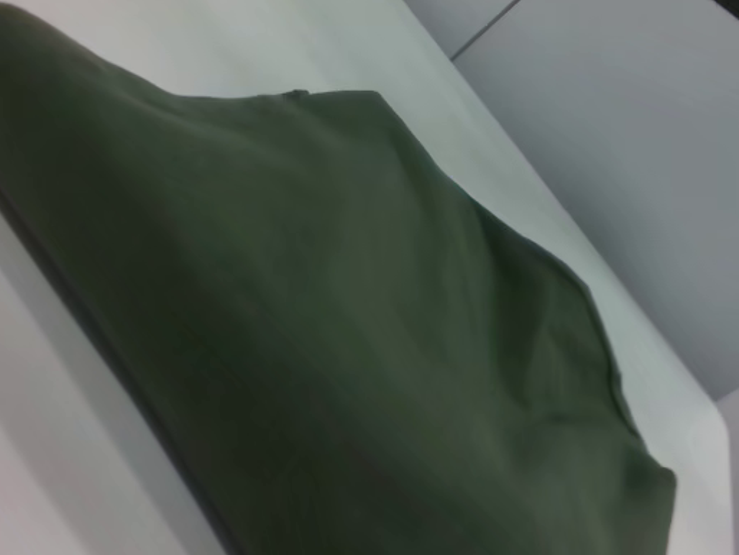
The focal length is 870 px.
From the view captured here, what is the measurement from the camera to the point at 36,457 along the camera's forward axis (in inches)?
7.19

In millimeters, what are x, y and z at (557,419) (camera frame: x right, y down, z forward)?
(72, 55, 340)

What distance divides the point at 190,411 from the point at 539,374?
19.0 centimetres

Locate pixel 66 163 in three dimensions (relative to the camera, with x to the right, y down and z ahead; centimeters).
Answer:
(-7.3, -2.8, 21.0)

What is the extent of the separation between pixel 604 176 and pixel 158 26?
51.7 centimetres

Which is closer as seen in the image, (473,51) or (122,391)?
(122,391)

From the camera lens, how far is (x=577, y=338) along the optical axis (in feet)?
1.313

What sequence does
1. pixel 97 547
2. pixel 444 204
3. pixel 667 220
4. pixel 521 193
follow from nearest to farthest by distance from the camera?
pixel 97 547, pixel 444 204, pixel 521 193, pixel 667 220

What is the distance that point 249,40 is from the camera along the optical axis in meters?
0.428

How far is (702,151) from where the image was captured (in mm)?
758

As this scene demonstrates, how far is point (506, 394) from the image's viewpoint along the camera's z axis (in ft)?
1.059

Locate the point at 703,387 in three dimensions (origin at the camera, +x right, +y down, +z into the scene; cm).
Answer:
(29.5, 9.7, 79.0)

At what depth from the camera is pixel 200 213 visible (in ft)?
0.700

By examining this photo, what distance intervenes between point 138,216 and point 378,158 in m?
0.150

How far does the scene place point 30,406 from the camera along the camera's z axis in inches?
7.46

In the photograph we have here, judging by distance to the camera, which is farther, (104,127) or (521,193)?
(521,193)

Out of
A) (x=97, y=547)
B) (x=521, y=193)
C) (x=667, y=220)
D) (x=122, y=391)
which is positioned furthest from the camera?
(x=667, y=220)

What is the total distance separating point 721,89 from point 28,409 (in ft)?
2.270

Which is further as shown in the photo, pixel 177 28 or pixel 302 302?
pixel 177 28

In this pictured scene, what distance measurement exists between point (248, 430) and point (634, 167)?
646 mm

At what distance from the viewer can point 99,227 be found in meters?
0.207

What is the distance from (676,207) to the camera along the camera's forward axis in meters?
0.769

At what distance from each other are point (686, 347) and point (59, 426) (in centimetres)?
68.8
